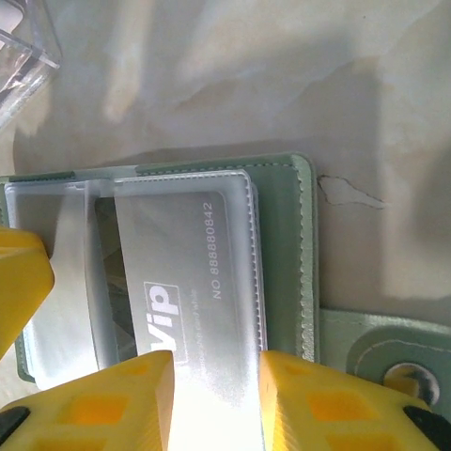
[request] Right or left: which way to slide the gripper toward the soft pale-green card holder @ (286, 235)? Tell me briefly.
[reply] Right.
[request] Check whether the dark grey plastic credit card @ (196, 272) sits less than 1 centimetre away from the jaw tips.
[reply] no
[request] up or down in the picture so the gripper points at the soft pale-green card holder @ (286, 235)
Answer in a sentence.
[reply] Go up.
[request] Along the approach axis, how far is the soft pale-green card holder @ (286, 235) ahead of the jaws (cm)? Tell me briefly.
[reply] 1.9 centimetres from the fingertips.
